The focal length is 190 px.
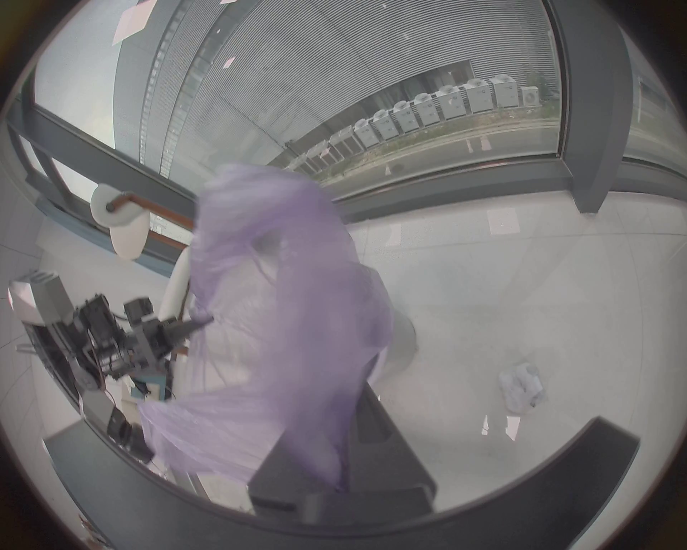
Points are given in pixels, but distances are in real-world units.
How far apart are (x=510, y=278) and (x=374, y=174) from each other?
1.544ft

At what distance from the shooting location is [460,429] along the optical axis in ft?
0.92

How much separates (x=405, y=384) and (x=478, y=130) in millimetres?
627

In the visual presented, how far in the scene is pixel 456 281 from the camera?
0.40m

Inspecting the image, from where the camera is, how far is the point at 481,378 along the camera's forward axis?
0.983ft

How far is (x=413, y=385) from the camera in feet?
1.25

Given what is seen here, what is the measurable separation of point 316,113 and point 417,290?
517 mm

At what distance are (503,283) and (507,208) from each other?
0.21 m

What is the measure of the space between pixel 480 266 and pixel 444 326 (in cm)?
16.6

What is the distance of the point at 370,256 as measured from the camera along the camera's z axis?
584 mm

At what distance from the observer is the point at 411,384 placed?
38.4cm

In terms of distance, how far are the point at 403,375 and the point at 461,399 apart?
14.4 centimetres

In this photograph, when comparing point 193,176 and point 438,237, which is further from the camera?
point 193,176

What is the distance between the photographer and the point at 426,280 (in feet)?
1.48

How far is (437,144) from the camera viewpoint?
37.9cm

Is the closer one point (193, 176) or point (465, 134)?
point (465, 134)

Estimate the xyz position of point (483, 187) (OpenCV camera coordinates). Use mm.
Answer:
(367, -228, 383)

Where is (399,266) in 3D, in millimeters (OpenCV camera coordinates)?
(160, -24, 510)

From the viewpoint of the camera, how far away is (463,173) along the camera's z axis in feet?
1.38

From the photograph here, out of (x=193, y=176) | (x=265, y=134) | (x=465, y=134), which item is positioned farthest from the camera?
(x=193, y=176)

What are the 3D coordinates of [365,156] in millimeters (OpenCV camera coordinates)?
(63, -340, 475)

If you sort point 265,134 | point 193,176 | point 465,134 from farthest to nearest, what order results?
point 193,176 > point 265,134 > point 465,134

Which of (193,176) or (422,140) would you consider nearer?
(422,140)
